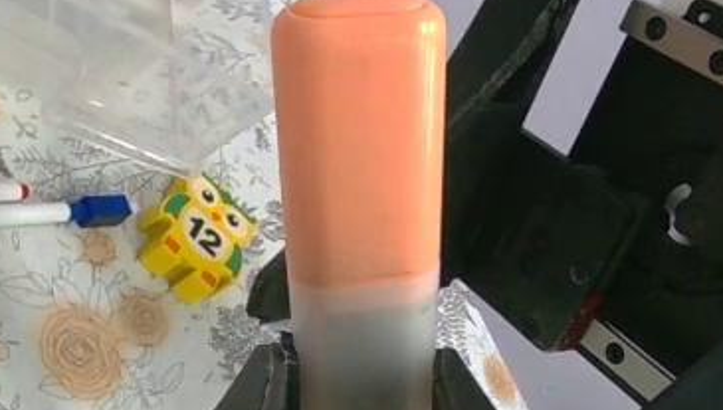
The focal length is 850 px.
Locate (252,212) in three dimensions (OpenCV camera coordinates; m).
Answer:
(-0.064, 0.005, 0.509)

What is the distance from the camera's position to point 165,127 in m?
0.45

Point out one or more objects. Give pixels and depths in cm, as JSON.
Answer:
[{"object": "yellow owl eraser", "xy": [195, 238], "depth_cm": 43.0}, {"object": "highlighter", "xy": [361, 161], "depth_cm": 11.8}]

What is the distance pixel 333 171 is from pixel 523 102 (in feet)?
0.38

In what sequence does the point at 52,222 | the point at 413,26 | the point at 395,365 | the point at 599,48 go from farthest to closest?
the point at 599,48 → the point at 52,222 → the point at 395,365 → the point at 413,26

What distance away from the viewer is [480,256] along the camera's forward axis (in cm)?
24.8

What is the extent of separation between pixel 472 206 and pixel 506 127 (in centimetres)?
2.5

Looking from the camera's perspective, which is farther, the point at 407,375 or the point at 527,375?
the point at 527,375

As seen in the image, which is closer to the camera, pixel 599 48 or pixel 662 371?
pixel 662 371

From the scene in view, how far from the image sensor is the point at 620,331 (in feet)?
0.74

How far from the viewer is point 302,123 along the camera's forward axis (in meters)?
0.12

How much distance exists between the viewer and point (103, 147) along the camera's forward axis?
43.8 centimetres

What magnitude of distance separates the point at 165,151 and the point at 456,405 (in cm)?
37.1

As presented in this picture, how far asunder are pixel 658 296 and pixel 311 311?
5.09 inches

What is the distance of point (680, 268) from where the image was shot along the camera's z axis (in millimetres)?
219

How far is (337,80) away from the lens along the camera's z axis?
4.48 inches

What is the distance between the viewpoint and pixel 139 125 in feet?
1.48

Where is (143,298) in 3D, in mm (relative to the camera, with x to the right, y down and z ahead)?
(-104, 45, 408)
